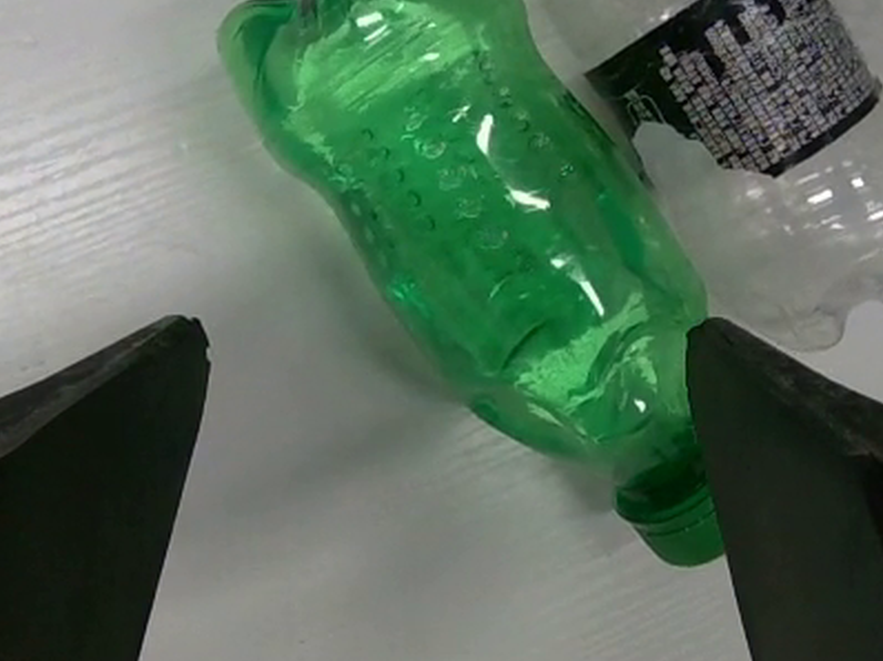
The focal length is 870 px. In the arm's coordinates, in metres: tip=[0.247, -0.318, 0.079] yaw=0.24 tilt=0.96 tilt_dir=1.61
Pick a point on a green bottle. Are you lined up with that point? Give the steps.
Green bottle: at (475, 211)
Spot straight below the gripper: (409, 328)
Gap right in the image ≈ 0.010 m
Gap up in the image ≈ 0.023 m
Image right, in the arm's axes = (cos(yaw), sin(yaw)) = (cos(0.24), sin(0.24)) = (0.971, 0.238)
Image up, in the arm's axes = (-sin(yaw), cos(yaw)) = (-0.238, 0.971)
Move = gap right · image right + gap up · image up = 0.010 · (0.971, 0.238) + 0.023 · (-0.238, 0.971) = (0.004, 0.025) m
Target = tip + move = (0.247, -0.318) + (0.004, 0.025) = (0.251, -0.293) m
Distance to move = √(0.004² + 0.025²) = 0.025 m
Lined up (within 0.02 m)? 0.025 ≥ 0.02, so no
